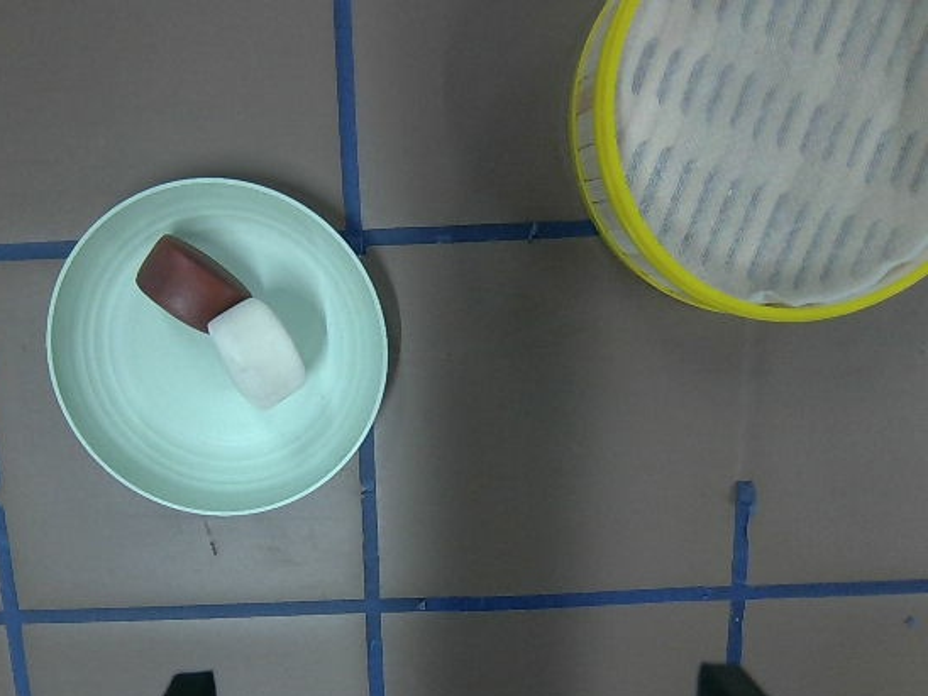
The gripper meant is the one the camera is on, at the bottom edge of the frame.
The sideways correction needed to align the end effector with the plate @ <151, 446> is 16cm to the left.
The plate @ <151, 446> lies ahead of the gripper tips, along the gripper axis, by 33cm.
